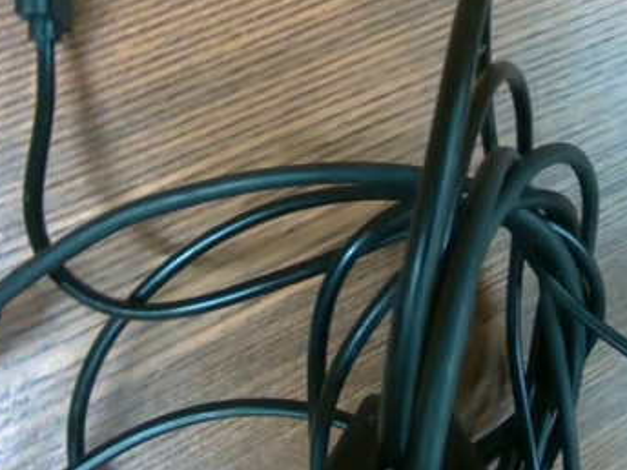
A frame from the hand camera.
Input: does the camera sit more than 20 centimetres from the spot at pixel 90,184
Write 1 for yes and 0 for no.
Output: 0
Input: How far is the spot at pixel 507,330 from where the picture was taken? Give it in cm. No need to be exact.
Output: 15 centimetres
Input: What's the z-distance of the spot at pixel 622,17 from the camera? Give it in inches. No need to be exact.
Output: 6 inches
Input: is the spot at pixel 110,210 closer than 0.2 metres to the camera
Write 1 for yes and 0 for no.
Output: 1
